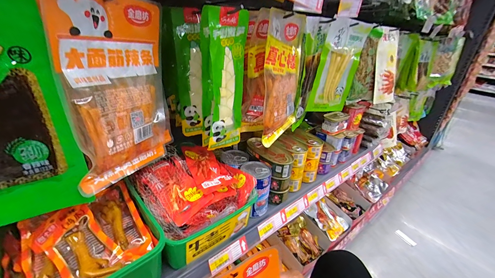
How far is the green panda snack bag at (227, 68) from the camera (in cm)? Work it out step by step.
Opposite edges: (225, 6), (215, 149)
Actual size ≈ 27.7 cm
Size in pixels = sqrt((225 - 215)^2 + (149 - 6)^2) = 143 px
Focal length ≈ 230 px
Depth = focal length * actual size / size in pixels = 230 * 27.7 / 143 = 44.6 cm
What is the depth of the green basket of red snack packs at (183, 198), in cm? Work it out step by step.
Opposite edges: (164, 234), (254, 177)
Actual size ≈ 22.5 cm
Size in pixels = sqrt((254 - 164)^2 + (234 - 177)^2) = 107 px
Depth = focal length * actual size / size in pixels = 230 * 22.5 / 107 = 48.4 cm
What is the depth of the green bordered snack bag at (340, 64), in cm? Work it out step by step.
Opposite edges: (354, 19), (319, 111)
Actual size ≈ 28.4 cm
Size in pixels = sqrt((354 - 319)^2 + (111 - 19)^2) = 98 px
Depth = focal length * actual size / size in pixels = 230 * 28.4 / 98 = 66.7 cm
